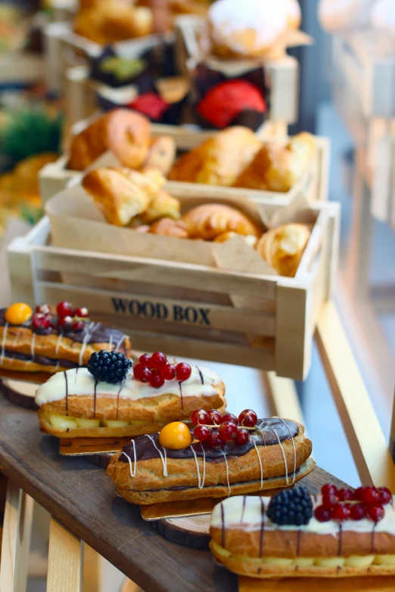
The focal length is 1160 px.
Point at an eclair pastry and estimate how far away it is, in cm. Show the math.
Position in the image: (213, 466)
Opposite edges: (111, 478), (309, 452)
Size in the image = √((309 − 111)² + (478 − 452)²) = 200 px
Real size ≈ 13.5 cm
Depth = focal length × real size / size in the image = 1160 × 13.5 / 200 = 78.3 cm
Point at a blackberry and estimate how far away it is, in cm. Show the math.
Position in the image: (290, 507)
Opposite edges: (266, 513), (312, 502)
Size in the image = √((312 − 266)² + (513 − 502)²) = 47 px
Real size ≈ 3.0 cm
Depth = focal length × real size / size in the image = 1160 × 3.0 / 47 = 74.0 cm
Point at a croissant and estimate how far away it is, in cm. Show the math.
Position in the image: (218, 158)
Opposite edges: (171, 179), (259, 139)
Size in the image = √((259 − 171)² + (179 − 139)²) = 97 px
Real size ≈ 9.0 cm
Depth = focal length × real size / size in the image = 1160 × 9.0 / 97 = 107.6 cm
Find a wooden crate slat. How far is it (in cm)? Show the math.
Position in the image: (154, 271)
Opposite edges: (32, 253), (275, 287)
Size in the image = √((275 − 32)² + (287 − 253)²) = 245 px
Real size ≈ 20.2 cm
Depth = focal length × real size / size in the image = 1160 × 20.2 / 245 = 95.6 cm
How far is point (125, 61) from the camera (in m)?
1.388
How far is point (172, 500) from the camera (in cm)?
78.8
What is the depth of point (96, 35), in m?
1.519
